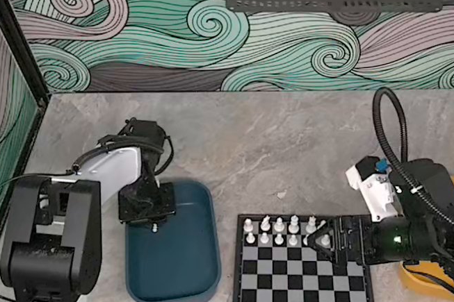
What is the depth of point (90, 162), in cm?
65.1
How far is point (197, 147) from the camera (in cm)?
115.1
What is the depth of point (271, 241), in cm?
96.5
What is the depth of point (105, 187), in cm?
64.3
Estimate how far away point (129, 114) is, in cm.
121.0
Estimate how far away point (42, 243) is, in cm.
55.4
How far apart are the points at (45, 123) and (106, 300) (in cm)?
48.6
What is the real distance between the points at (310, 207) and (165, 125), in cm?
40.1
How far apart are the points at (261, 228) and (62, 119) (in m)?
0.560
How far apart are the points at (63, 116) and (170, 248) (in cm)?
45.4
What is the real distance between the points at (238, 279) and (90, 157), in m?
0.390
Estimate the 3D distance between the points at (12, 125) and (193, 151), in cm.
41.9
